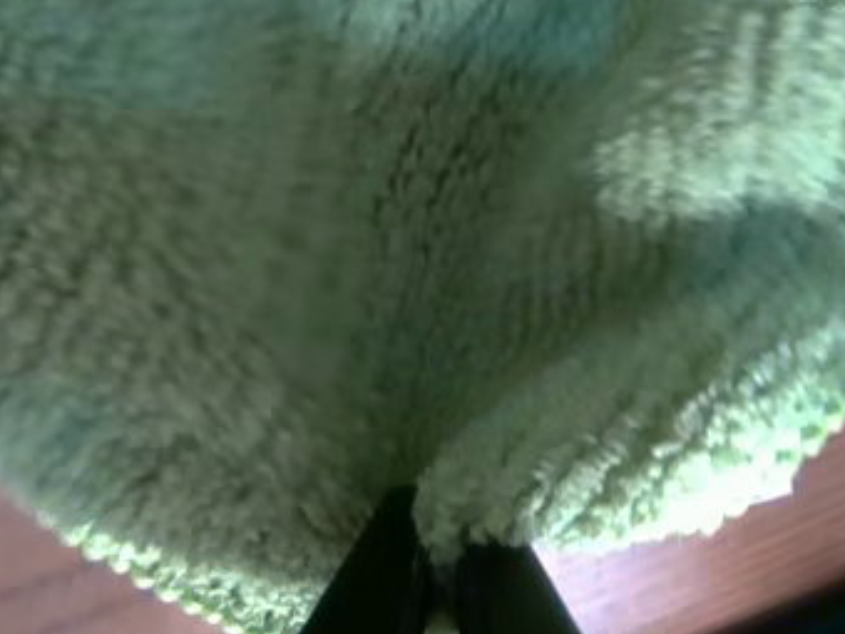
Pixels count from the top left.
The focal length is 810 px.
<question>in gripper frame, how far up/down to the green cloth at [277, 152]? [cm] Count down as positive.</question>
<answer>-3.8</answer>
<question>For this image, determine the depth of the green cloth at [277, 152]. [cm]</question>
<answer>10.0</answer>
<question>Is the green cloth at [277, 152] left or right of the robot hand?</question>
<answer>left</answer>
